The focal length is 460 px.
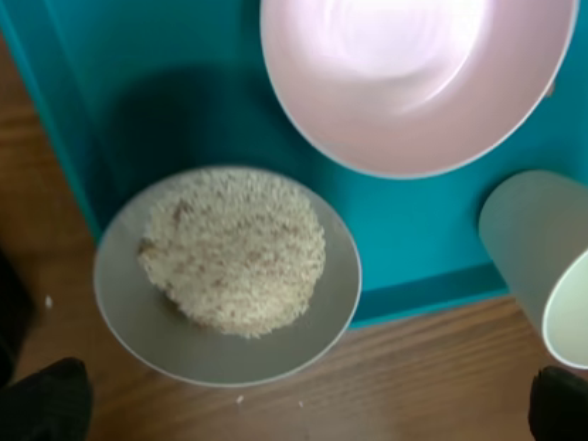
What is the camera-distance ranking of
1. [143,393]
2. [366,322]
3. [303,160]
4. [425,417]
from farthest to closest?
[425,417], [143,393], [366,322], [303,160]

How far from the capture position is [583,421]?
76 mm

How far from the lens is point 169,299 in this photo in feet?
0.83

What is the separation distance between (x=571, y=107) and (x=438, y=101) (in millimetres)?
82

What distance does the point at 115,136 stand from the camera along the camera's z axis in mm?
224

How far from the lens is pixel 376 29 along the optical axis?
0.673 feet

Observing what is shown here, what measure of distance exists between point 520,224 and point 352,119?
9.6cm

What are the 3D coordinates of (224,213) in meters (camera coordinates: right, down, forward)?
(-0.035, -0.004, 0.236)

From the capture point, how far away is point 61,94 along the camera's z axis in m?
0.21

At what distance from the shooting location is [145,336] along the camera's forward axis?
232 mm

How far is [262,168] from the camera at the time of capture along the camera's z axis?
23.6 centimetres

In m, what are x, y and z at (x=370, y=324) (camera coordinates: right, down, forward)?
(0.045, 0.061, 0.268)

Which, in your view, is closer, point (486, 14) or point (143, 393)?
point (486, 14)

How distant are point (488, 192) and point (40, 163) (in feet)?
0.77

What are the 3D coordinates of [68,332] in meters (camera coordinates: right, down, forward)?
(-0.133, 0.066, 0.275)

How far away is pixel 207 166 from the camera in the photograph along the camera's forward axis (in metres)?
0.23

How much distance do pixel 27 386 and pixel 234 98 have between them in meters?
0.17

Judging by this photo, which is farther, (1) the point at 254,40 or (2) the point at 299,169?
(2) the point at 299,169

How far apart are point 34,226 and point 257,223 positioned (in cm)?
11.6

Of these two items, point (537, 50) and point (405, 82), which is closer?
point (537, 50)

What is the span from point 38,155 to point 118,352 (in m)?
0.13

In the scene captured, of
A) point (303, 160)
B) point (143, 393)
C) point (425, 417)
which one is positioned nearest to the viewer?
point (303, 160)

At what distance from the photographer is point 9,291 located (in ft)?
0.80
